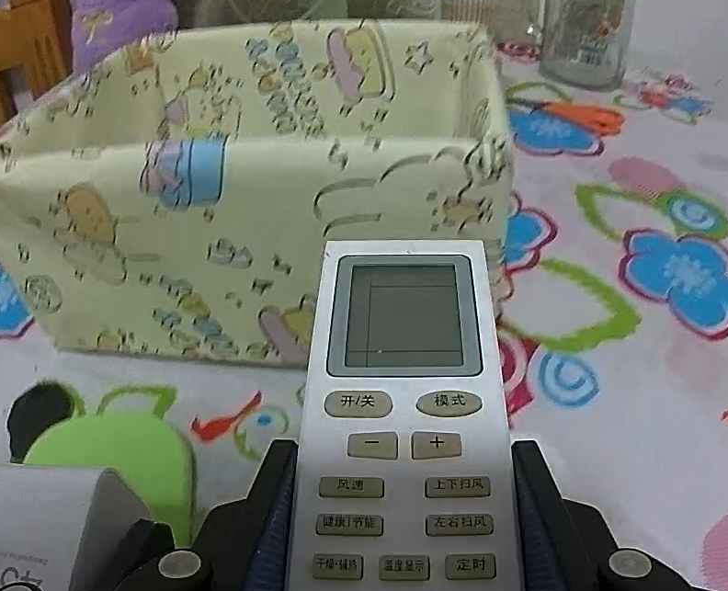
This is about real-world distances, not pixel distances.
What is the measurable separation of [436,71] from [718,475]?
0.754 ft

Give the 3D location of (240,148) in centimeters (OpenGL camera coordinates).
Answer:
(-3.6, 4.3, -15.9)

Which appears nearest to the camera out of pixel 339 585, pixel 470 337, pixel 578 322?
pixel 339 585

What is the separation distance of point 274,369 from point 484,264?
0.361 feet

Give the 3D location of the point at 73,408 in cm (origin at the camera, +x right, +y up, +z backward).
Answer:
(-12.3, -4.6, -21.4)

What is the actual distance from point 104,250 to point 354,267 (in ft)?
0.32

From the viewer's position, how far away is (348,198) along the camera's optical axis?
0.16m

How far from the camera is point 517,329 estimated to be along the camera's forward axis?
0.23 meters

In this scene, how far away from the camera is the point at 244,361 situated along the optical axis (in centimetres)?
22.9

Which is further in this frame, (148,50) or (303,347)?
(148,50)

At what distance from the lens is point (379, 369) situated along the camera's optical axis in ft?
0.41

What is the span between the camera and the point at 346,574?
0.09m

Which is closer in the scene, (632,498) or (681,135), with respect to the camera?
(632,498)

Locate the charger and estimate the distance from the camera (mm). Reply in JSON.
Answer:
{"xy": [14, 556], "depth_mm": 96}

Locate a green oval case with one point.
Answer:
[114, 464]

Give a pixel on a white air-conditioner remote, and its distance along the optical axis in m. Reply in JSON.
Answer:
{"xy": [403, 483], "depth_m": 0.105}

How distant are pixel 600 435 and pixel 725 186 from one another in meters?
0.24

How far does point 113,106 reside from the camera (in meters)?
0.27

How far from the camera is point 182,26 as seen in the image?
1.968ft

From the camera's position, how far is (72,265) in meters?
0.20
